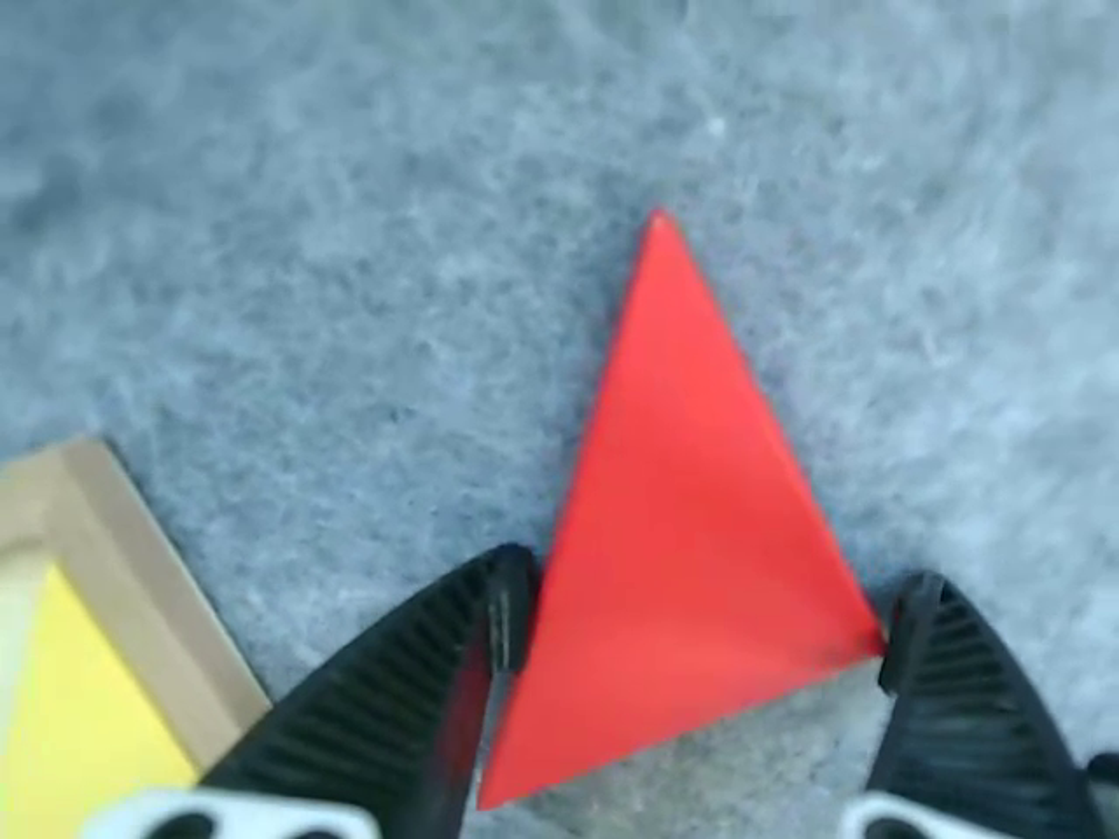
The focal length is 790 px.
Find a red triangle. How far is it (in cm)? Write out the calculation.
Pixel: (701, 595)
Edges: (567, 509), (862, 597)
Apparent size = √((862 − 567)² + (597 − 509)²) = 308 px
Real size ≈ 4.1 cm
Distance from the camera = focal length × real size / apparent size = 790 × 4.1 / 308 = 10.5 cm
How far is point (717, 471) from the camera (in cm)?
10.2
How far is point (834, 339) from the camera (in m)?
0.10
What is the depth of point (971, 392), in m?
0.10
